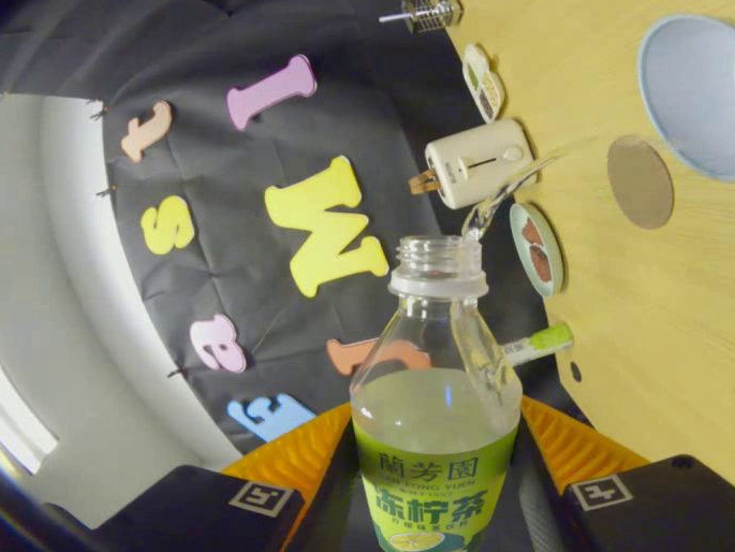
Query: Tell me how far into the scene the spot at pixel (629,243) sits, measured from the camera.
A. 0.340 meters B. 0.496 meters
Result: A
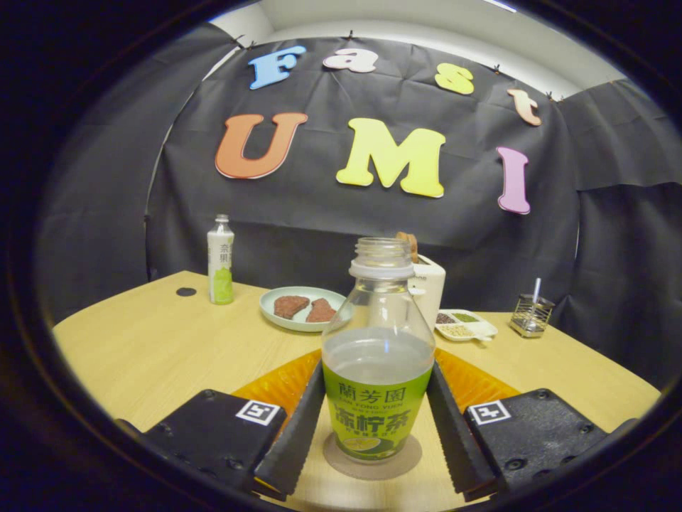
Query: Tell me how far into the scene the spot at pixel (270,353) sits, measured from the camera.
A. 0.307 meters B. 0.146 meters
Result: A
